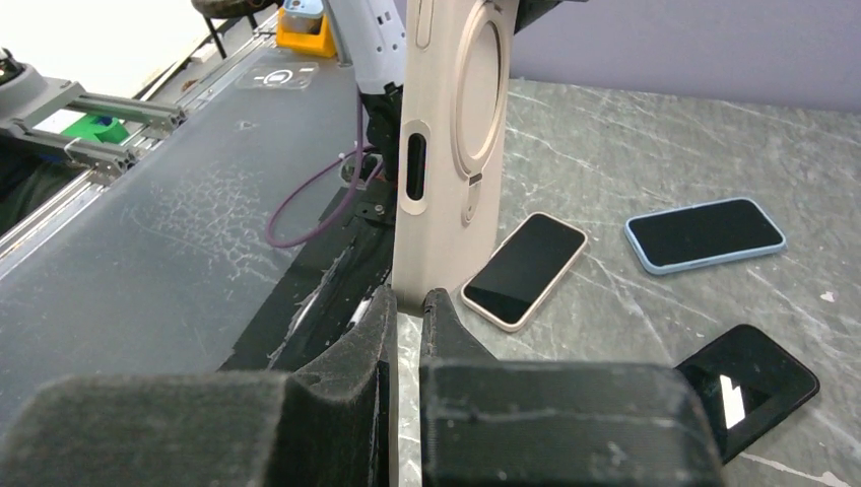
Let me know the length of the blue phone @ (706, 235). Use m. Tell me briefly.
Best guess, 0.155 meters.
How do the blue phone @ (706, 235) and the black phone @ (749, 386) compare, which is closer to the camera? Answer in a sentence.
The black phone is nearer.
